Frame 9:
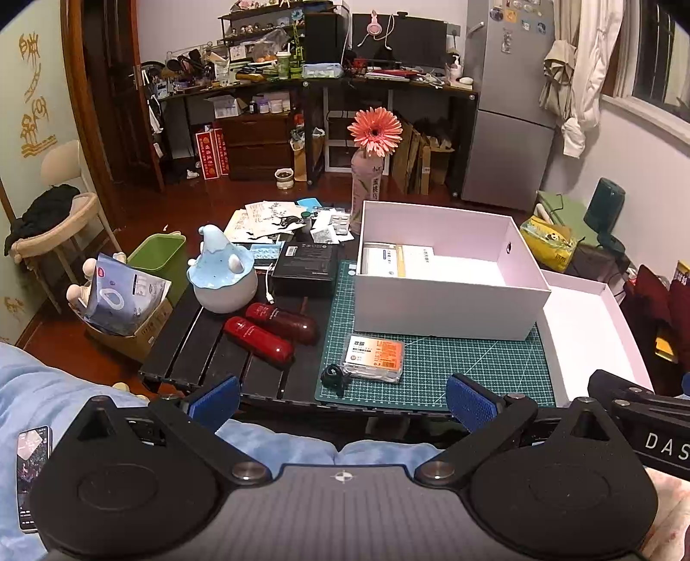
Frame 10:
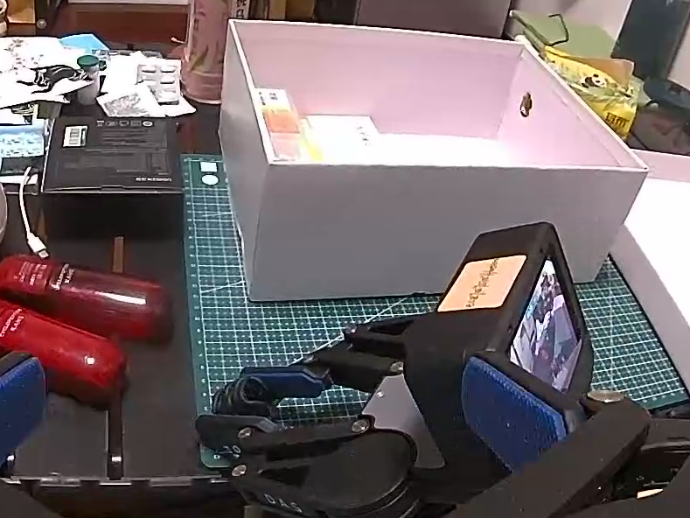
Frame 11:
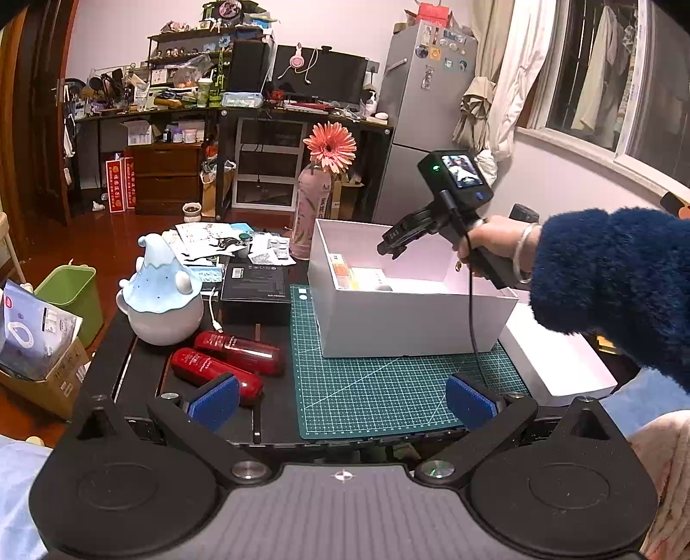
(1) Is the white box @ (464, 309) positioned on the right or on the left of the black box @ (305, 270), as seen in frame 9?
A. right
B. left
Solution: A.
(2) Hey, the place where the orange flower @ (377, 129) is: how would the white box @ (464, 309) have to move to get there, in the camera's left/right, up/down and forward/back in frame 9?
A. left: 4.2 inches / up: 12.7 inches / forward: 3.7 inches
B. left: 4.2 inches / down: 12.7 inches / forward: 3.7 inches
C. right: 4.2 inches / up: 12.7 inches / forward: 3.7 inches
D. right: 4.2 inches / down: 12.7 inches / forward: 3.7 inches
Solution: A.
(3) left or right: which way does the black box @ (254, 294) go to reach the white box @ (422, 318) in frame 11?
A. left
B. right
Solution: B.
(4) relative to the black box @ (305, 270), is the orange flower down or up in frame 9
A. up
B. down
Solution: A.
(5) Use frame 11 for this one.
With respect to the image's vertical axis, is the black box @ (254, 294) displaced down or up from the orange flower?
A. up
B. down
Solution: B.
